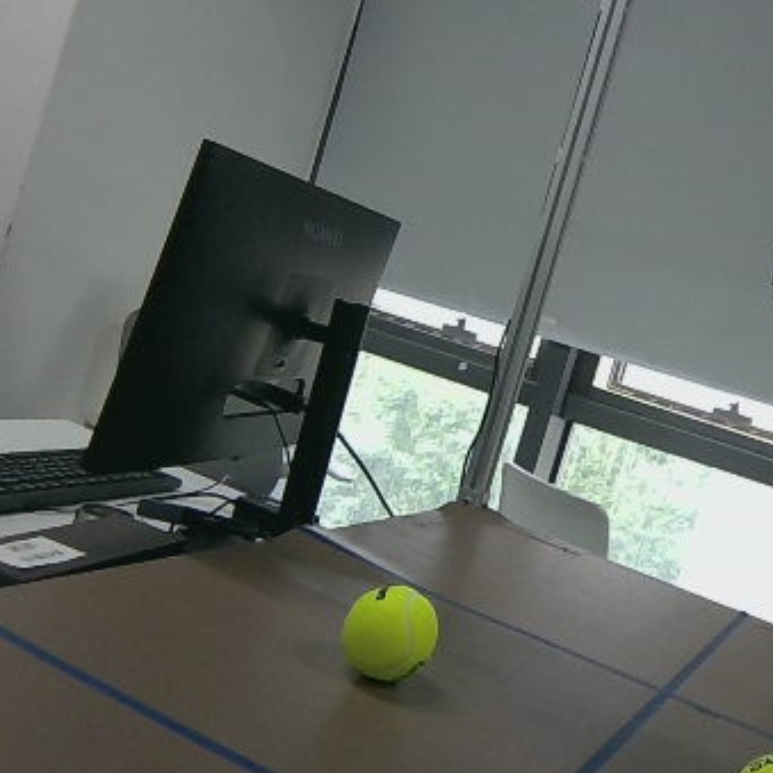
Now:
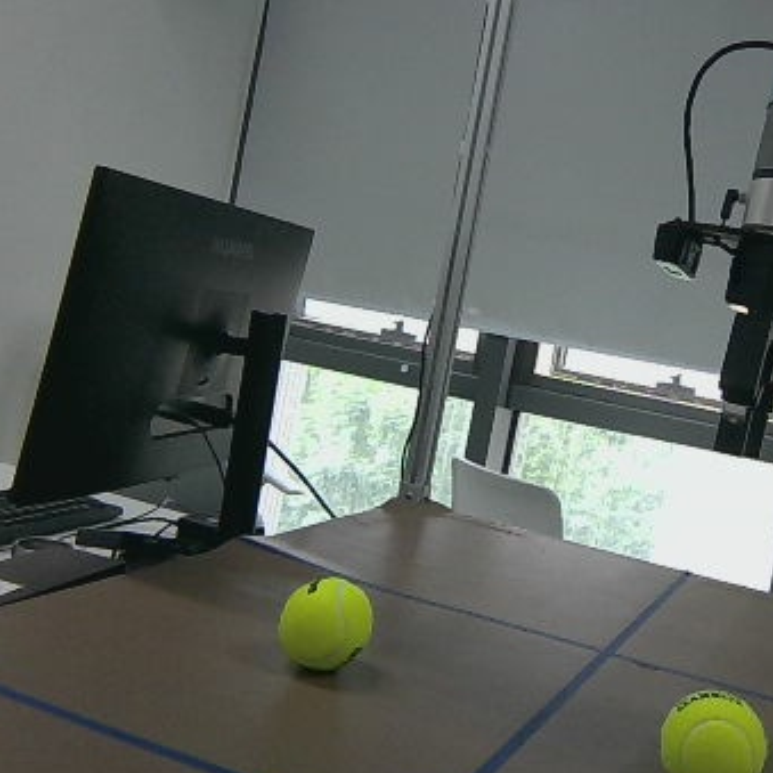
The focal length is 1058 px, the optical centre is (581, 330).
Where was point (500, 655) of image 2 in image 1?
[558, 683]
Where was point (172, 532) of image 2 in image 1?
[228, 511]
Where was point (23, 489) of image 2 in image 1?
[96, 456]
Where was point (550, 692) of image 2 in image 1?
[609, 729]
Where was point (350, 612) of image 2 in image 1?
[416, 623]
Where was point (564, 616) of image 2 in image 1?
[621, 647]
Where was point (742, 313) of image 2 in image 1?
out of view
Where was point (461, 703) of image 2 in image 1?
[519, 731]
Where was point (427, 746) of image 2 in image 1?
out of view
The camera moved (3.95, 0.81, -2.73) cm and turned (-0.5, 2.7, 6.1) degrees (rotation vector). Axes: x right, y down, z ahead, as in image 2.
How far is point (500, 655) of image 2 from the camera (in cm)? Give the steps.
Match in image 1: (558, 683)
Lens distortion: small
Without the rotation = (558, 683) rotated by (0.5, -2.7, -6.1) degrees = (545, 676)
Disparity in x = 545 − 500 = 45 px
Pixels from centre = 545 − 581 = -36 px
Depth = (focal length × move right − pixels from centre × move ahead) / disparity = (1058 × 3.95 − (-36) × (-2.73)) / 45 = (4179.1 − 98.28) / 45 = 4080.82 / 45 = 90.7 cm
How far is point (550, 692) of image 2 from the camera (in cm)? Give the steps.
Match in image 1: (609, 729)
Lens distortion: small
Without the rotation = (609, 729) rotated by (0.5, -2.7, -6.1) degrees = (601, 716)
Disparity in x = 601 − 550 = 51 px
Pixels from centre = 601 − 581 = 20 px
Depth = (focal length × move right − pixels from centre × move ahead) / disparity = (1058 × 3.95 − 20 × (-2.73)) / 51 = (4179.1 − (-54.6)) / 51 = 4233.7 / 51 = 83.0 cm
